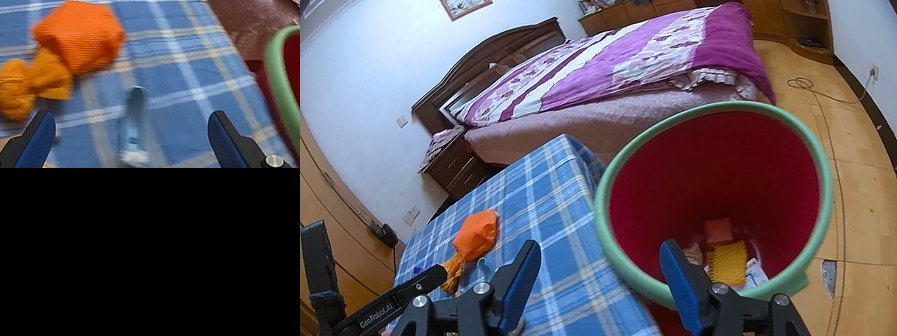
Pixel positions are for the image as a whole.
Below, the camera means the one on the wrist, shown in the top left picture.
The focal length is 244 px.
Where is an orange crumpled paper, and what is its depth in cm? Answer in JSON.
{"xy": [66, 53], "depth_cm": 20.0}
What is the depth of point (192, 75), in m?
0.254
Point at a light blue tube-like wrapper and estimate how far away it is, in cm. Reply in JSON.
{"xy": [135, 132], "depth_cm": 19.8}
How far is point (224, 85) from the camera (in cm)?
25.2
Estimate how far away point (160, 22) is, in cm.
30.1
